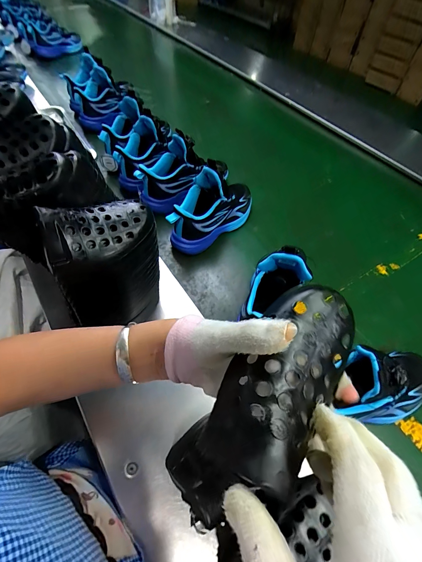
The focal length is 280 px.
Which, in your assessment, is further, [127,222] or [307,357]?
[127,222]

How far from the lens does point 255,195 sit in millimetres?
691

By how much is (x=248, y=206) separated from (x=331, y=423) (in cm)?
58.2

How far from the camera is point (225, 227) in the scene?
64.1 centimetres

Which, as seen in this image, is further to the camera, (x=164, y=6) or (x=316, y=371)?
(x=164, y=6)

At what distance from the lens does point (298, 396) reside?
0.18 meters

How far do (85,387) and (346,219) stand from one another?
0.66 meters

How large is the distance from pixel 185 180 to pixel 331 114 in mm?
788

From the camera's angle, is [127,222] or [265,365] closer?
[265,365]

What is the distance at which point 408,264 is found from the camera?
635 mm

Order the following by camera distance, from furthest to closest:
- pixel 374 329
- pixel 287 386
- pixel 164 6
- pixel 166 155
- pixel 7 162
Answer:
pixel 164 6
pixel 166 155
pixel 374 329
pixel 7 162
pixel 287 386

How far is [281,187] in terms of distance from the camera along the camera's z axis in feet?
2.27

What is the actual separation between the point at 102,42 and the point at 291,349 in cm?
173.0

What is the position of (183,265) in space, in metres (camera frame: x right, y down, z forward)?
(-0.060, -0.034, 0.612)

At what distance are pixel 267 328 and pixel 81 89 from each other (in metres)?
1.06

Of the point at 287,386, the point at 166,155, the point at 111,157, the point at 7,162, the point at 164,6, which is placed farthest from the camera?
the point at 164,6

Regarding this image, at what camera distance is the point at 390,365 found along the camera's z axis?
353 millimetres

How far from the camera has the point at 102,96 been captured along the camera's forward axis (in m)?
0.86

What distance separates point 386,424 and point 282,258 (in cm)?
31.0

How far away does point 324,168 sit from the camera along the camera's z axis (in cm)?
88.7

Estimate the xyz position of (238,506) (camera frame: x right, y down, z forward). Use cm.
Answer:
(1.4, 11.4, 14.0)

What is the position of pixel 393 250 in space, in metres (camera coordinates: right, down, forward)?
(0.435, -0.073, 0.659)

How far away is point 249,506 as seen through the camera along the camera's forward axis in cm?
13.8
